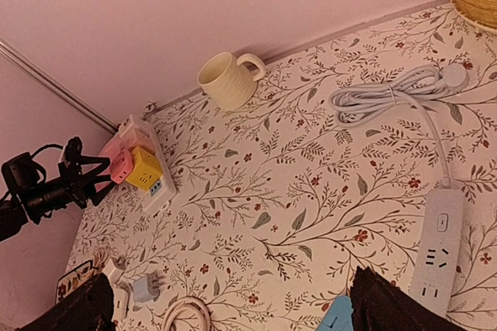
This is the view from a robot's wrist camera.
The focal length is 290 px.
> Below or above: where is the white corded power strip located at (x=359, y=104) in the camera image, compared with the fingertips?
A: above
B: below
A: above
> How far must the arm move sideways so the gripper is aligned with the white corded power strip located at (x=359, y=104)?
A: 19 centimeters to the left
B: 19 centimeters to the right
B: 19 centimeters to the right
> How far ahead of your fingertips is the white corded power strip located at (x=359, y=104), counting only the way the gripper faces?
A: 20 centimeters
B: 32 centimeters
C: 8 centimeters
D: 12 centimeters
B: 32 centimeters
